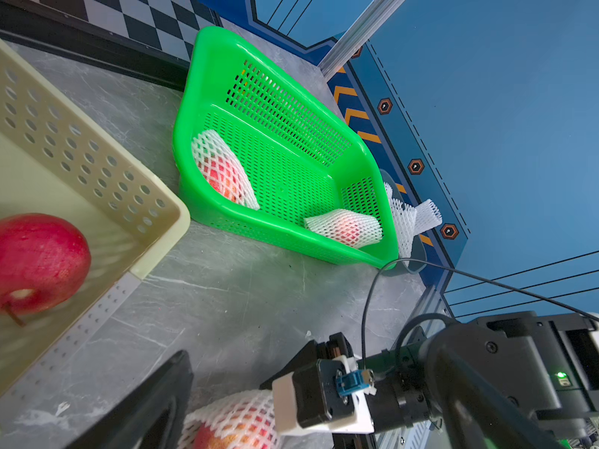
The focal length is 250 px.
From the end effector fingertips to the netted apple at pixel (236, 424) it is 148 mm.
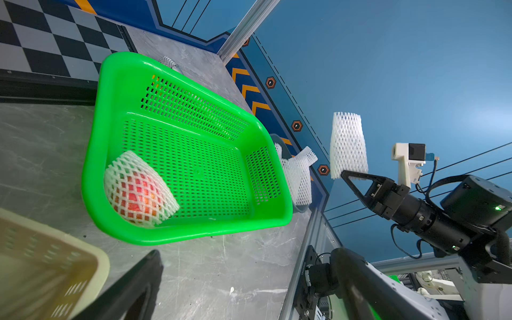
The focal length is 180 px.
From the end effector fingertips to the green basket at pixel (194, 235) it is 136 mm.
